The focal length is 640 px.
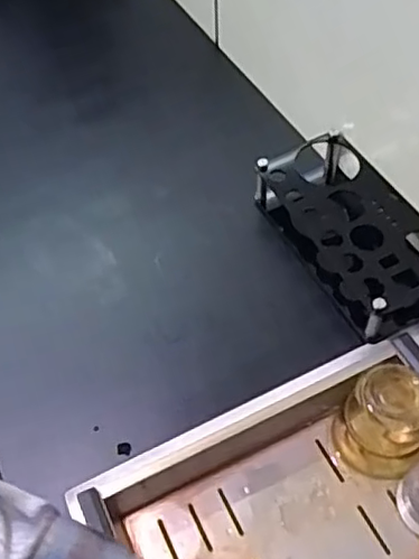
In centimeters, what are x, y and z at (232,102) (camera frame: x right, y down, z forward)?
(3.4, -27.0, 96.5)

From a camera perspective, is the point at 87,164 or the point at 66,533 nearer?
the point at 66,533

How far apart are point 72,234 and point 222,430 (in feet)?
1.074

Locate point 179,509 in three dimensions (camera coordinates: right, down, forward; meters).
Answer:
(-0.032, 0.233, 0.679)

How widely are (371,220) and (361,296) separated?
0.411 ft

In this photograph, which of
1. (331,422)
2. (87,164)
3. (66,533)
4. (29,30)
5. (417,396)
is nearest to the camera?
(66,533)

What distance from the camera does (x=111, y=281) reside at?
810 millimetres

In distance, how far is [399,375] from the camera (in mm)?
644

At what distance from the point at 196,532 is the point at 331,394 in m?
0.196

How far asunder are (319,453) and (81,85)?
637 mm

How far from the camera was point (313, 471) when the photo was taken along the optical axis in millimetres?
698

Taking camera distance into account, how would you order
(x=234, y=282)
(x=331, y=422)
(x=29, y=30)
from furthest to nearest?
(x=29, y=30) > (x=234, y=282) > (x=331, y=422)

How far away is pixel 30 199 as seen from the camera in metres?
0.863

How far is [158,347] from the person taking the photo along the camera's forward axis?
2.513ft

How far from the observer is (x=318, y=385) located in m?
0.693

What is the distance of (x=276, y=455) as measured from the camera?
705mm

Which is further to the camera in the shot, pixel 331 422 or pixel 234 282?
pixel 234 282

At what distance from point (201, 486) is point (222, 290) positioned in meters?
0.229

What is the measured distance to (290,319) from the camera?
765mm

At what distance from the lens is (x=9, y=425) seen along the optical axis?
0.749 meters

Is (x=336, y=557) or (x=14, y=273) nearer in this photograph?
(x=336, y=557)

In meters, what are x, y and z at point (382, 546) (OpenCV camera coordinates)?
(0.164, 0.255, 0.665)

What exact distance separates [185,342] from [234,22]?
546 mm
